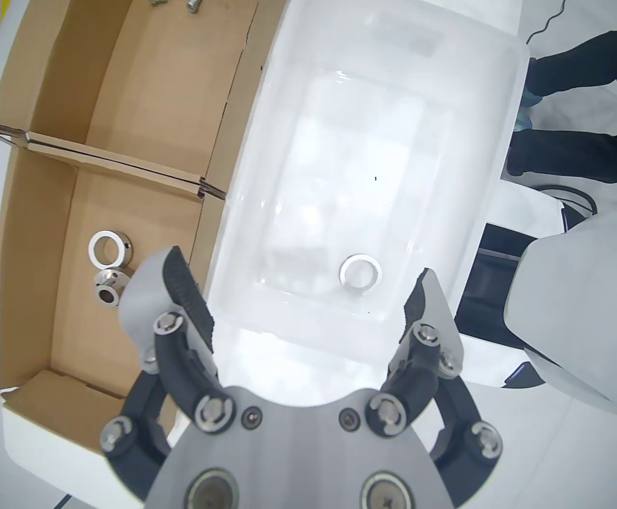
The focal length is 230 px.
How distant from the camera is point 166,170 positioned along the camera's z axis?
0.211 m

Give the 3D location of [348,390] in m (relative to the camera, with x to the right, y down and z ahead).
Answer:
(0.062, 0.171, 0.293)

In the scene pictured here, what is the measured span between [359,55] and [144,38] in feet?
0.884

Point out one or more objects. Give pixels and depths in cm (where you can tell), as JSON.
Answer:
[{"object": "flanged hub", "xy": [109, 289], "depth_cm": 25.8}, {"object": "ring", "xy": [107, 247]}]

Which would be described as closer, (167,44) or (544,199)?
(167,44)

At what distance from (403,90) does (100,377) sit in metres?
0.539

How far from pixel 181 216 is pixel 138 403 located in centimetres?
25.1

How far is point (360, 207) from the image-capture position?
273 millimetres

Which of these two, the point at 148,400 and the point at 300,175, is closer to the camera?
the point at 148,400

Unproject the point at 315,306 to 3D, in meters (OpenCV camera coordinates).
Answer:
(0.019, 0.061, 0.283)

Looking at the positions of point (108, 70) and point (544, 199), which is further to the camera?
point (544, 199)

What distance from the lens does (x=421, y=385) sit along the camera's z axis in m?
0.068

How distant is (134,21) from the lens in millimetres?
264

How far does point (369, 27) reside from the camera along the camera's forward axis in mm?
256

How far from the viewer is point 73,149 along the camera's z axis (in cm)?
21.6

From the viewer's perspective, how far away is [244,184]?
275 millimetres

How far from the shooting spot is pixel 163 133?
0.274 m

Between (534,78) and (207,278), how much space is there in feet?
4.281
